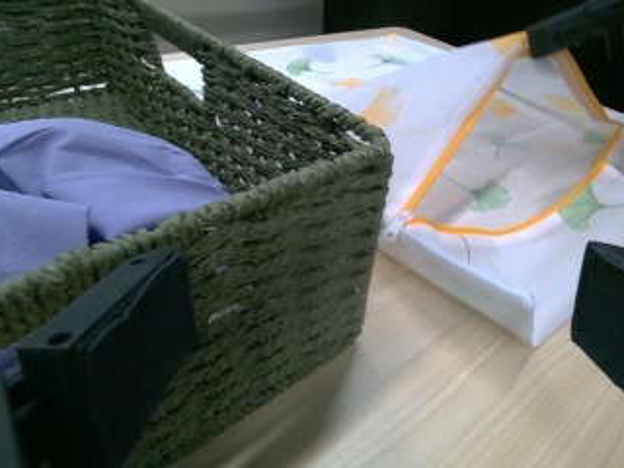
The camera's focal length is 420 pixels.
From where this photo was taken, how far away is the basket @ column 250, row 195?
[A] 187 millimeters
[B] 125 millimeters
[B]
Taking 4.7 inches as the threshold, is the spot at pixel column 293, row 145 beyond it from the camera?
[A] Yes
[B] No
[A]
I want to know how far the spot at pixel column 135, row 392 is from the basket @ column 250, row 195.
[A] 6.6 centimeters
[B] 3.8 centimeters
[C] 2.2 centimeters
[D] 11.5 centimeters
[A]
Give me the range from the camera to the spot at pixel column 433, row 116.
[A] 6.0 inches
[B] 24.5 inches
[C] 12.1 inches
[C]
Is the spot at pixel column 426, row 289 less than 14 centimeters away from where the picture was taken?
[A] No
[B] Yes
[A]
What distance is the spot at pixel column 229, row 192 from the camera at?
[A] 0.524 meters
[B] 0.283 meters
[B]
